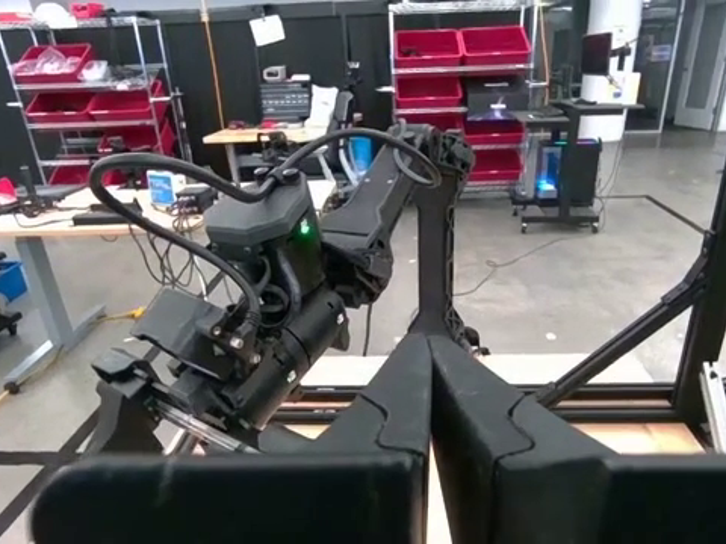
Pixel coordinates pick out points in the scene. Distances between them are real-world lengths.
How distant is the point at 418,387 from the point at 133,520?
0.049m

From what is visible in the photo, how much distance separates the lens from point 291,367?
1.085 ft

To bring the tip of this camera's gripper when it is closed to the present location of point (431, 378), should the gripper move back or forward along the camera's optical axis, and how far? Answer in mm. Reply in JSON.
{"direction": "back", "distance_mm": 24}

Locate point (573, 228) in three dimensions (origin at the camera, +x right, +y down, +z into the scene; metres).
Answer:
(1.737, -0.354, 3.952)

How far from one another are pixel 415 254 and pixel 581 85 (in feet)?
6.309

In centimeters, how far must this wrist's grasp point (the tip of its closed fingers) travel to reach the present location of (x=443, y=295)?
54.8

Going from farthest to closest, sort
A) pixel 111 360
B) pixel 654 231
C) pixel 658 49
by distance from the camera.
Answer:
pixel 658 49, pixel 654 231, pixel 111 360

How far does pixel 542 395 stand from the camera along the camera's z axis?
0.709m

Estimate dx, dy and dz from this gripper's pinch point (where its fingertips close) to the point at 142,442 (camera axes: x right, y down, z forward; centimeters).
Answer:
(-15.7, 9.0, 21.1)

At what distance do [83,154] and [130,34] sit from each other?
1196 millimetres

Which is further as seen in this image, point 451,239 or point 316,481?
point 451,239

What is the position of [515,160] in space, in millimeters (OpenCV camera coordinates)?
(1382, -1008, 4394)

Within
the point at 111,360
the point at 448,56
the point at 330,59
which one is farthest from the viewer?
the point at 330,59

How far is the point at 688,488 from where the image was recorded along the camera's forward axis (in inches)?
1.32

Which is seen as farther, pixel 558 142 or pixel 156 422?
pixel 558 142

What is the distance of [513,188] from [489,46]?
1.246 metres

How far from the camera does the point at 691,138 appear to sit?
5.748 m

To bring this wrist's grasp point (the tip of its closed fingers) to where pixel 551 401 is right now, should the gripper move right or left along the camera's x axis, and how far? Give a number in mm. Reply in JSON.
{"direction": "right", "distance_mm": 262}

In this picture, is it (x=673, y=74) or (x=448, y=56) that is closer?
(x=448, y=56)

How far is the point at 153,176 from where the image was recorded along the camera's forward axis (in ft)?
7.305

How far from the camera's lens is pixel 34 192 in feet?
7.718

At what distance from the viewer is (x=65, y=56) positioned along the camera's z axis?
4.509 meters

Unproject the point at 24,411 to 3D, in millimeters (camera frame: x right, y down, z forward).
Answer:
(-1484, 616, 2190)

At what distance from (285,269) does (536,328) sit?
248.8cm

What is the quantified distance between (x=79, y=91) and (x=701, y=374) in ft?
17.178

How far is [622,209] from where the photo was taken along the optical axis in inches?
170.62

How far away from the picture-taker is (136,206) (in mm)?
2165
